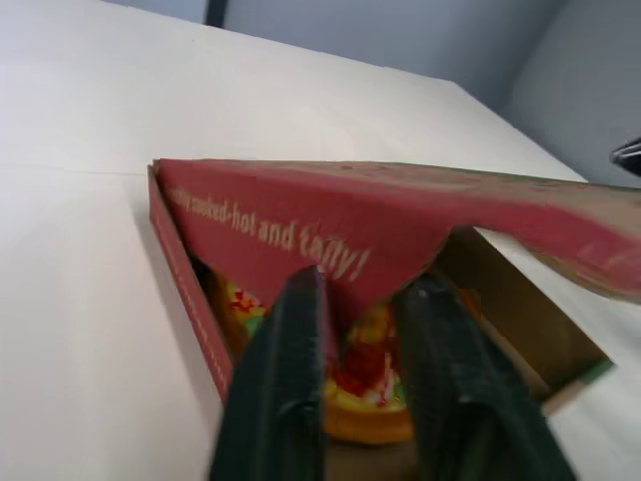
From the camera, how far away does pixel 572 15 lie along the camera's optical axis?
0.84 meters

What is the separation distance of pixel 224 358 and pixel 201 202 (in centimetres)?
6.8

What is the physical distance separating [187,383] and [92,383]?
41 millimetres

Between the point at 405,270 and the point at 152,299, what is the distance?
0.586 ft

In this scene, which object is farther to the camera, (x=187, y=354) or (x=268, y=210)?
(x=187, y=354)

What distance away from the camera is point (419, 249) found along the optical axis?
0.07 m

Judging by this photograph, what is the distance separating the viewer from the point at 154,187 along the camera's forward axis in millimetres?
215

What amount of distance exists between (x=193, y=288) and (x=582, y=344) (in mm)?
242

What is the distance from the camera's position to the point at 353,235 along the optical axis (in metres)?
0.09

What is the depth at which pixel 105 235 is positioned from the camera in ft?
0.78

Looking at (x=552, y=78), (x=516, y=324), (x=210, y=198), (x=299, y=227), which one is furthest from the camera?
(x=552, y=78)

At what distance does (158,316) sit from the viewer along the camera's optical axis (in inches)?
8.24

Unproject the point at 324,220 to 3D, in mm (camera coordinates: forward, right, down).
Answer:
(98, 1, -5)

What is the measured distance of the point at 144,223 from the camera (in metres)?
0.25

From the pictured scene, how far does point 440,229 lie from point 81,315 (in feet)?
0.63

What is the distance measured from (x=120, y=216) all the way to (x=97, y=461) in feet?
0.48

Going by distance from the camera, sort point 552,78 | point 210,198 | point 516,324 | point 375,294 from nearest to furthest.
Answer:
1. point 375,294
2. point 210,198
3. point 516,324
4. point 552,78

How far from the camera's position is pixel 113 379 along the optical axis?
0.584ft

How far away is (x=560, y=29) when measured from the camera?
85.2cm

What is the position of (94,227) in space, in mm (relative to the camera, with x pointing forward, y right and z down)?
(238, -138, -8)

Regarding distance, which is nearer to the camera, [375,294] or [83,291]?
[375,294]

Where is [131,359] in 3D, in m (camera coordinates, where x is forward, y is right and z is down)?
(0.188, -0.091, 0.057)

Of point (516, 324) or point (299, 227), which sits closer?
point (299, 227)
